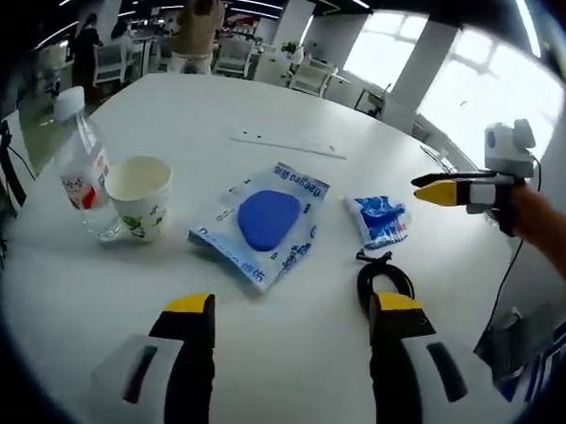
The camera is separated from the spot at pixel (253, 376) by 6 inches.
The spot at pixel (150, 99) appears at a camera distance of 17 inches.
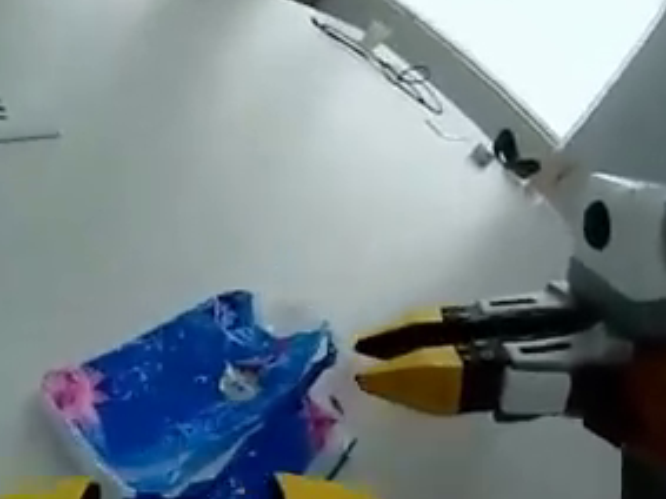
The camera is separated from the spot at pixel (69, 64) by 13 inches.
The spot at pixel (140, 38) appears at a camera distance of 18 inches.
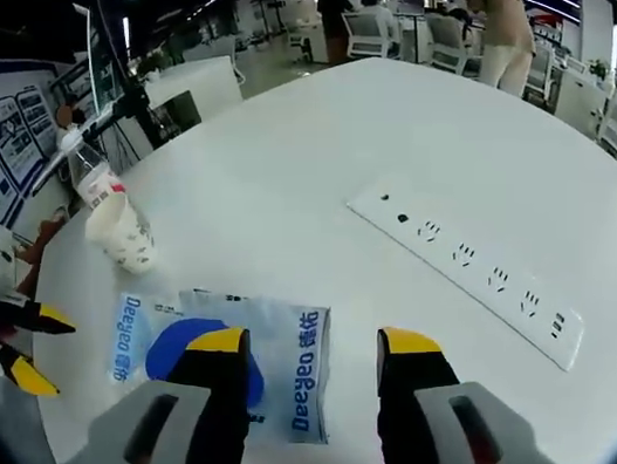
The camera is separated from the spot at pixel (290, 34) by 125 inches.
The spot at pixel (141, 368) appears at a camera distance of 6 inches.
